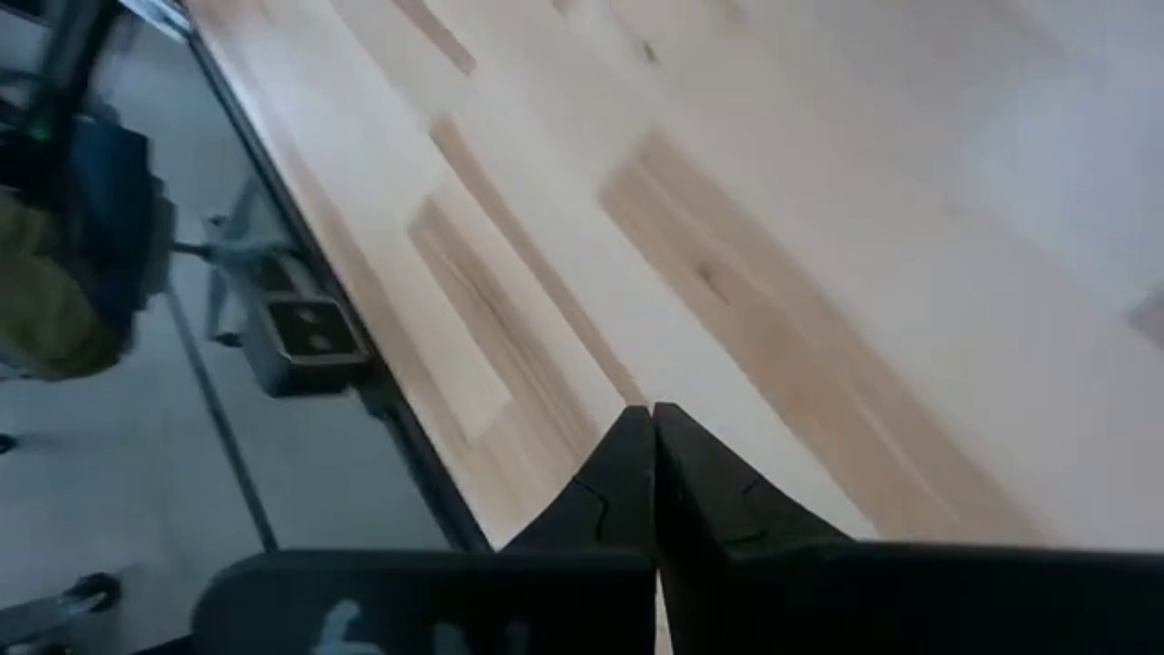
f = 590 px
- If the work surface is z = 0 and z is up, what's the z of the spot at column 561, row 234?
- Its height is 0.0cm.
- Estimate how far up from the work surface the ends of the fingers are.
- I'd estimate 10.8cm.
